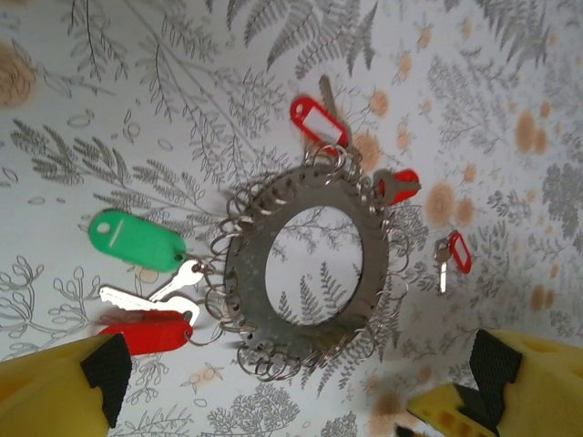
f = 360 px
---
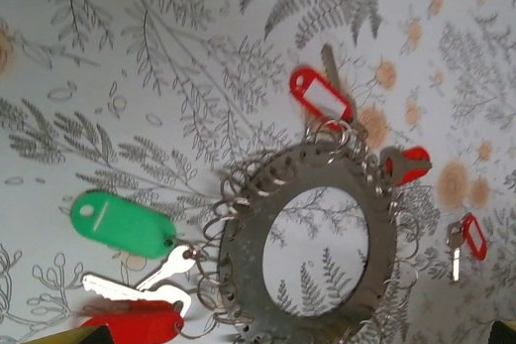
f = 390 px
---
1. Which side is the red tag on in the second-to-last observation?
left
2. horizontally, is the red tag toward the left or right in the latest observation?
left
